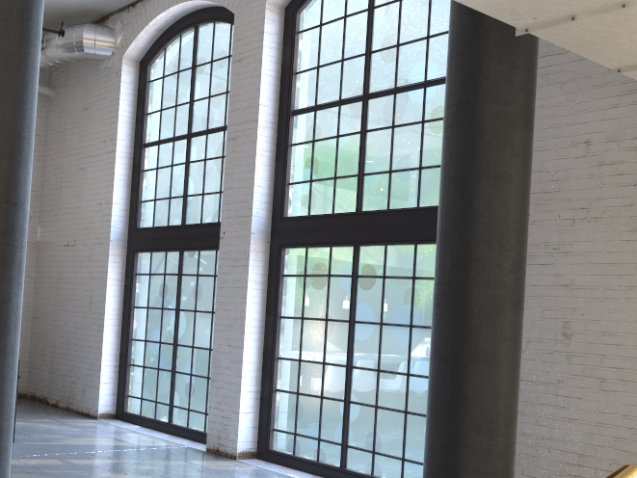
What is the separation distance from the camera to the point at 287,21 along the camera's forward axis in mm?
9113

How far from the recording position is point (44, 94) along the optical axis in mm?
12918

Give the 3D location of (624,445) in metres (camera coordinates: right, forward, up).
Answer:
(1.98, 5.56, -1.34)

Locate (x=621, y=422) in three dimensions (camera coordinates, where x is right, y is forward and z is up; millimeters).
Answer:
(1968, 5600, -1197)

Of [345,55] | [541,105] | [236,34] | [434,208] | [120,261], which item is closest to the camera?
[541,105]

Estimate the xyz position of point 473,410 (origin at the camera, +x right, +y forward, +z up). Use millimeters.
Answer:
(871, 4801, -962)

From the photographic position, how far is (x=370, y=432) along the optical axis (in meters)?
7.67

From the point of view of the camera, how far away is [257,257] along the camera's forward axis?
8827mm

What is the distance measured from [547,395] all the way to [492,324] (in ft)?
4.80

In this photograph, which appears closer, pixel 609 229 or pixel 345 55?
pixel 609 229

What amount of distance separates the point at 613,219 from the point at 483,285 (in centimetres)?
146

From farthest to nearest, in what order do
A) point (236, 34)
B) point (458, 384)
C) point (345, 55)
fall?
1. point (236, 34)
2. point (345, 55)
3. point (458, 384)

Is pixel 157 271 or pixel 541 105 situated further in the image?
pixel 157 271

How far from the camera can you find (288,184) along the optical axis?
8891 millimetres

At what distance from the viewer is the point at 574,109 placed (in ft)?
20.1

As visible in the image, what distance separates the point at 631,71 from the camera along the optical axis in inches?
196

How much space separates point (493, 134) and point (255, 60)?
4.58 meters

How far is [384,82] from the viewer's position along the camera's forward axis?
8030 mm

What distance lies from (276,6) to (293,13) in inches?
8.0

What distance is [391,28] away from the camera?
26.4 feet

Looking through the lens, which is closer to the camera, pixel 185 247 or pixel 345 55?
pixel 345 55

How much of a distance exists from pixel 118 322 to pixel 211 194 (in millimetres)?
2398

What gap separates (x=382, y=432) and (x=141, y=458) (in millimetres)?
2471
